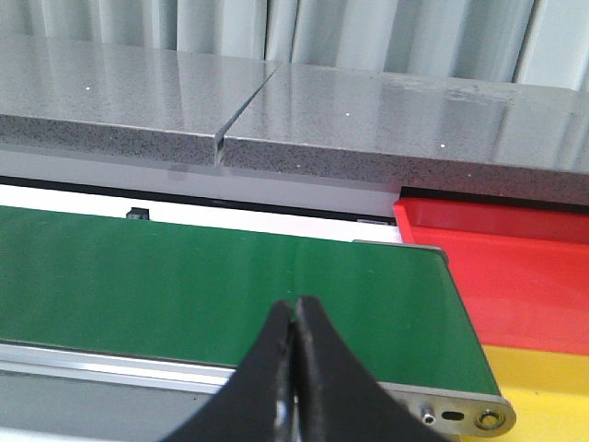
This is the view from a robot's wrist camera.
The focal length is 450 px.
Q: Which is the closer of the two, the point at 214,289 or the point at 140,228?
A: I'd say the point at 214,289.
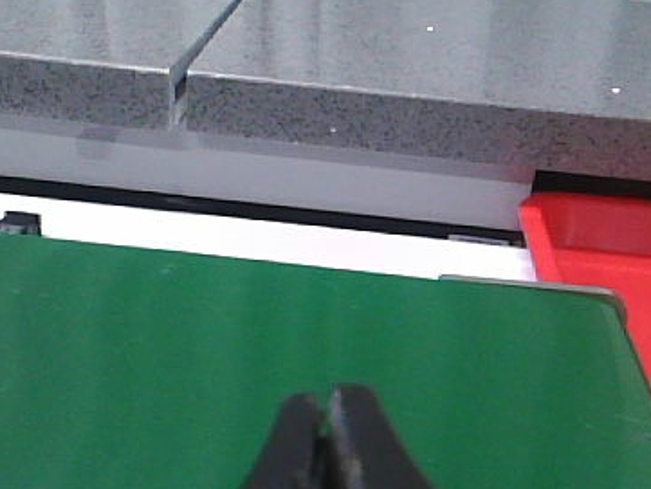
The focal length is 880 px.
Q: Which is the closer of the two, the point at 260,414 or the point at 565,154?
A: I'd say the point at 260,414.
